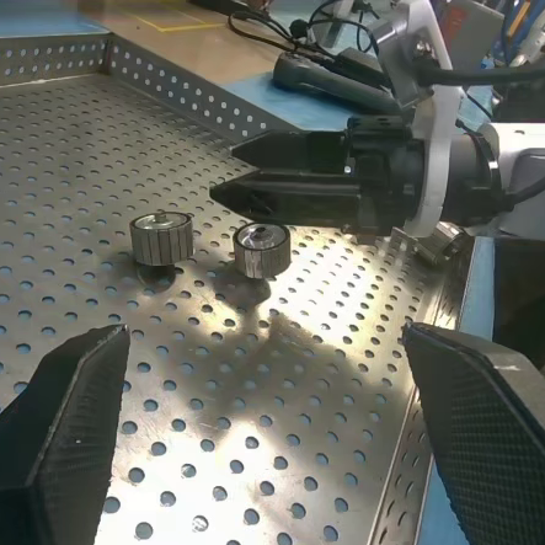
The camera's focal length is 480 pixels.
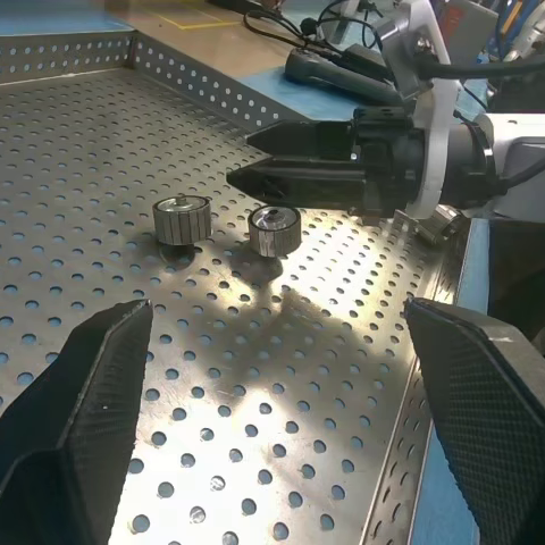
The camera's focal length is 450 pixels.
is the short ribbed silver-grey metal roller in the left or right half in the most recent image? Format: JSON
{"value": "left"}
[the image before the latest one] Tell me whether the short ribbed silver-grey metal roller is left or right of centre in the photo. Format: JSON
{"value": "left"}
